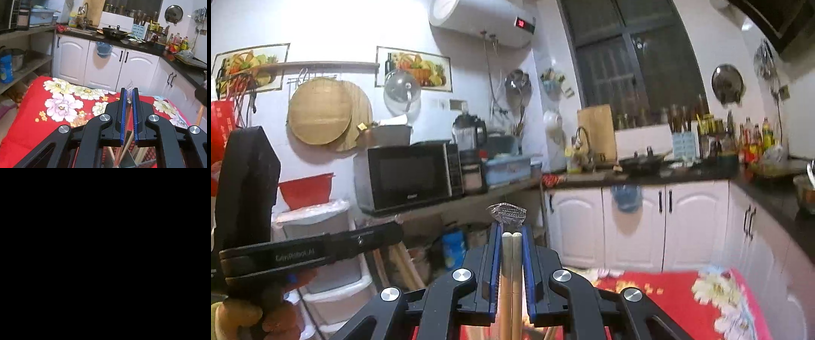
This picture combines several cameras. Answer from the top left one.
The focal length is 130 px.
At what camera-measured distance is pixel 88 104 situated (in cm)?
57.2

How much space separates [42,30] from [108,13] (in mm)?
1057

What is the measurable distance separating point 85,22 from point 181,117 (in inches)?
64.00

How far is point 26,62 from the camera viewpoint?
1.155 metres

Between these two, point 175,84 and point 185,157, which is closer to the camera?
point 185,157

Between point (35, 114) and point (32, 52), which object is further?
point (32, 52)

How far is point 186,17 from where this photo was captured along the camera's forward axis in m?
1.524

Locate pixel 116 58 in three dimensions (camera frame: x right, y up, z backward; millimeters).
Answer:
(141, 281, -1435)

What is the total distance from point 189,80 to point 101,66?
984mm

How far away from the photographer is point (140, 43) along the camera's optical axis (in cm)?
152.2

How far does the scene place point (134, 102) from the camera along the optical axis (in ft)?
0.327

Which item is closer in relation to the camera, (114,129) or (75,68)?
(114,129)

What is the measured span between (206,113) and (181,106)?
27.9 centimetres

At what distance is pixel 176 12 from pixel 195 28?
0.374m

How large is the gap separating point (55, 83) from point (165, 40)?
1618 millimetres

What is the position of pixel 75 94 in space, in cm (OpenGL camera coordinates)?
(-13.3, -5.1, -61.2)

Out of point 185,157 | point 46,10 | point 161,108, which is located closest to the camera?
point 185,157

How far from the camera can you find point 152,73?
1465 millimetres

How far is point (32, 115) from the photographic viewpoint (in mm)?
447

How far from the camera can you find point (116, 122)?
0.265 feet

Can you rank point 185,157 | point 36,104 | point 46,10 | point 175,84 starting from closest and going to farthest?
point 185,157, point 36,104, point 175,84, point 46,10

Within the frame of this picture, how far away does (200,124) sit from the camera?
0.571 m

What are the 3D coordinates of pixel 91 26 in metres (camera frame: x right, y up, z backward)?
(-0.200, 0.815, -1.775)
